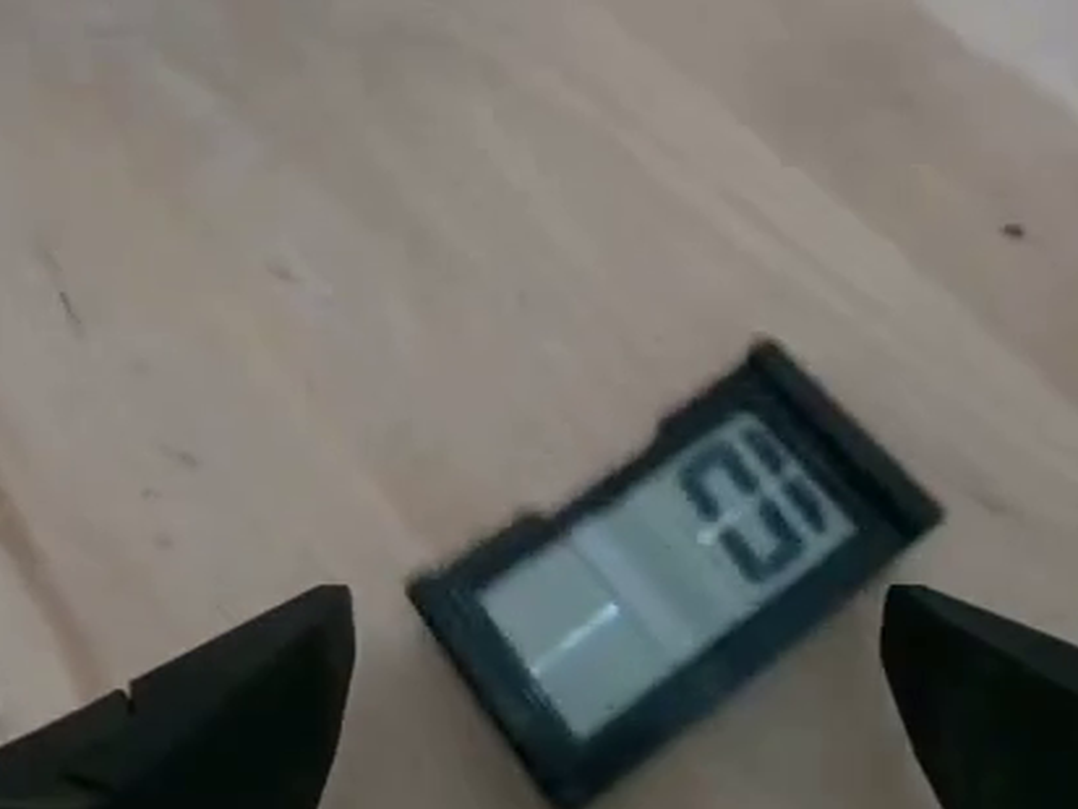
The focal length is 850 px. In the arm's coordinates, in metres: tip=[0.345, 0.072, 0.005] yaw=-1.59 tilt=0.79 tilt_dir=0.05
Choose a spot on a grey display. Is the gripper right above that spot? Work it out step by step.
Grey display: pixel (674, 564)
Spot straight below the gripper: (615, 616)
Gap right in the image ~ 0.008 m
Gap up in the image ~ 0.007 m
Image right, in the arm's axes = (cos(yaw), sin(yaw)) = (cos(-1.59), sin(-1.59)) = (-0.019, -1.000)
Image up, in the arm's axes = (-sin(yaw), cos(yaw)) = (1.000, -0.019)
Move = gap right * image right + gap up * image up = 0.008 * (-0.019, -1.000) + 0.007 * (1.000, -0.019) = (0.007, -0.008) m
Target = tip + move = (0.345, 0.072) + (0.007, -0.008) = (0.352, 0.064) m
Distance to move = sqrt(0.007**2 + (-0.008)**2) = 0.011 m
Lined up (within 0.02 m)? 0.011 < 0.02, so yes
